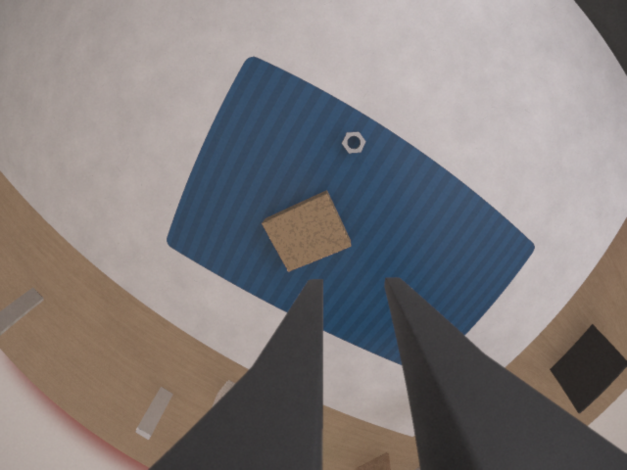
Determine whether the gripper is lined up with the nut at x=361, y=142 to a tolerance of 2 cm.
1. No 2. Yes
1
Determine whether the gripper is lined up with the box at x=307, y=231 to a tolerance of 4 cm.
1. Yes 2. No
2
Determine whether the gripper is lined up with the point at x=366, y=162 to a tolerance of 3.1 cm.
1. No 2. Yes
1
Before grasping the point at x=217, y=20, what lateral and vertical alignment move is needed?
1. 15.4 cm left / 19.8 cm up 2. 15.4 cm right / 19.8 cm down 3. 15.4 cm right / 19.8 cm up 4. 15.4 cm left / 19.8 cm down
1
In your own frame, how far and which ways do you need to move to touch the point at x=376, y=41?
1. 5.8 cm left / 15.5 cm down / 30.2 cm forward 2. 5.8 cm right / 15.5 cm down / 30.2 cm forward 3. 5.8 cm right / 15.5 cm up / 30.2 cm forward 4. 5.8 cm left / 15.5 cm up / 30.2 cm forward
3
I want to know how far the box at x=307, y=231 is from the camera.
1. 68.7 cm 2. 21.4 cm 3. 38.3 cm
3
